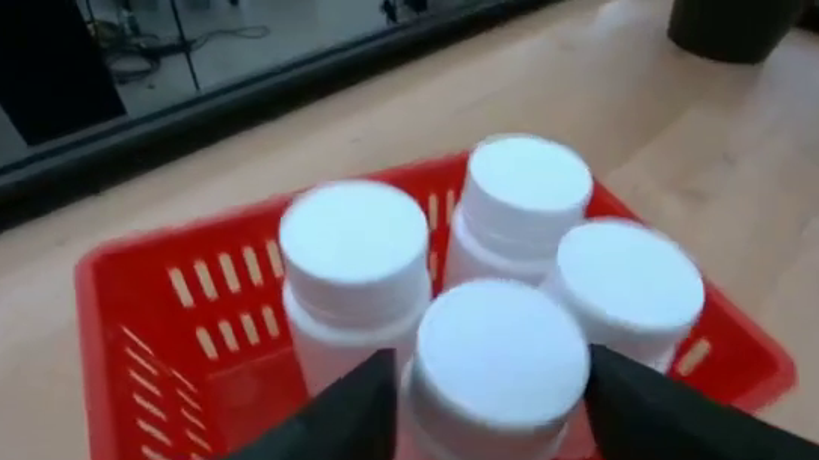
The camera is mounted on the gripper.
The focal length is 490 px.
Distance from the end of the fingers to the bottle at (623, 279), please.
3.5 centimeters
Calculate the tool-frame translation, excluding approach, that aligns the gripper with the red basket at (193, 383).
9.1 centimeters left, 3.1 centimeters down
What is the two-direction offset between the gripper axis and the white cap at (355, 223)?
3.1 centimeters left, 2.8 centimeters up
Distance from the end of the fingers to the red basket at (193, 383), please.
10.4 centimeters
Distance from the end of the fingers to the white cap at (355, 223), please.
4.4 centimeters
